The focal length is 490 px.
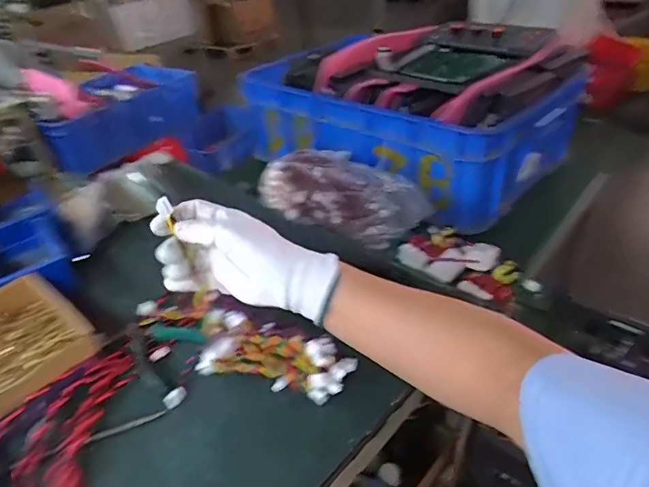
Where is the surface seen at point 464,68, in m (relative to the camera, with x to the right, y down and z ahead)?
(0.265, -0.331, 0.919)

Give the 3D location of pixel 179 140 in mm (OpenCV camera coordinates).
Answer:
(-638, -455, 2140)

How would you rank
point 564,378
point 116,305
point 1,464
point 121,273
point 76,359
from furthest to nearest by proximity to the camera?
1. point 121,273
2. point 116,305
3. point 76,359
4. point 1,464
5. point 564,378

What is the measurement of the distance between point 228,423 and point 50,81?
1.818 metres

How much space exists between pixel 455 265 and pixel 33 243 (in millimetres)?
648

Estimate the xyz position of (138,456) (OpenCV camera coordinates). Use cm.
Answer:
(-18.8, 21.6, 49.2)

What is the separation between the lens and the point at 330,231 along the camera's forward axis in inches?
30.63

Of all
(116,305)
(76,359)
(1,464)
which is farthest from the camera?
(116,305)

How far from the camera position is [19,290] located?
1.986ft

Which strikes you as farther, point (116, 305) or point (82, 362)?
point (116, 305)

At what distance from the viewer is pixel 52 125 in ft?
5.731

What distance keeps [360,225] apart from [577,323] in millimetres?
680

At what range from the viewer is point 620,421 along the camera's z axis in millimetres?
258

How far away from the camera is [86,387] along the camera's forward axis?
1.751 ft

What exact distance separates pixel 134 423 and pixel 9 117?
5.115ft

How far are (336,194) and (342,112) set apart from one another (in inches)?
8.48

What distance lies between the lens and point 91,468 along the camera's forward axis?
1.585 ft

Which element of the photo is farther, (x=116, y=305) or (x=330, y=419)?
(x=116, y=305)

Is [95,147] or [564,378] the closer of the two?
[564,378]

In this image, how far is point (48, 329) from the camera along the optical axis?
615 mm

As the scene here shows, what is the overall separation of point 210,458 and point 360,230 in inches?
16.59

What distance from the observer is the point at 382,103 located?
822mm

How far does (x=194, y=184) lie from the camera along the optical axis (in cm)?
89.2
